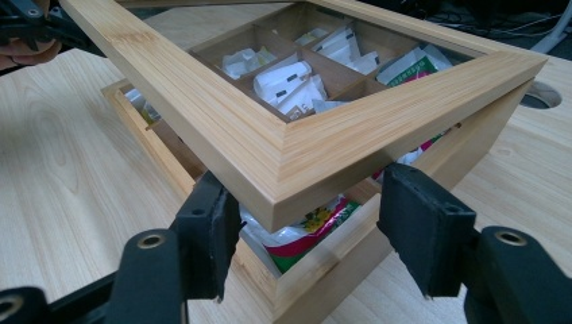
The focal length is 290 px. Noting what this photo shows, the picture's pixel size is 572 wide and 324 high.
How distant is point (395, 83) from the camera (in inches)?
8.63

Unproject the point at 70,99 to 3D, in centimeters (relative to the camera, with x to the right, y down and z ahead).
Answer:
(-27.2, -8.1, 36.9)

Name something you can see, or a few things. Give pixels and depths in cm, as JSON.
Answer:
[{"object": "tea bag", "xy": [302, 234], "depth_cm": 15.8}, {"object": "lid", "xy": [270, 142], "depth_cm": 8.2}]

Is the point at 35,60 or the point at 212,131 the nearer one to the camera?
the point at 212,131

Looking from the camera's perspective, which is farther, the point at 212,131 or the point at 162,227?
the point at 162,227

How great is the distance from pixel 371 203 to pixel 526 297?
3.45 inches

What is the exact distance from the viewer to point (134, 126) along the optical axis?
0.201m

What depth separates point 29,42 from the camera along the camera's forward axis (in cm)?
19.5

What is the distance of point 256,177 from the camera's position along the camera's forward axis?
72mm

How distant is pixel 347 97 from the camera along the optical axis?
0.204 m

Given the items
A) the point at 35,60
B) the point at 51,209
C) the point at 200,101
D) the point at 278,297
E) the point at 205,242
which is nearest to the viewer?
the point at 205,242

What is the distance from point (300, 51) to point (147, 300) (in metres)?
0.234

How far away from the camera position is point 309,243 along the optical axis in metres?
0.160

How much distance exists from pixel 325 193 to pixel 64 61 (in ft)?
1.719

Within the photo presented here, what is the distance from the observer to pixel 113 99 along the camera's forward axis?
227mm

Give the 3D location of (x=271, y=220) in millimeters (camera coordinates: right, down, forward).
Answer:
(-3, 14, 69)

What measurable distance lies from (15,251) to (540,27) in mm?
2231

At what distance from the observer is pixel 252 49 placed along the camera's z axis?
11.57 inches
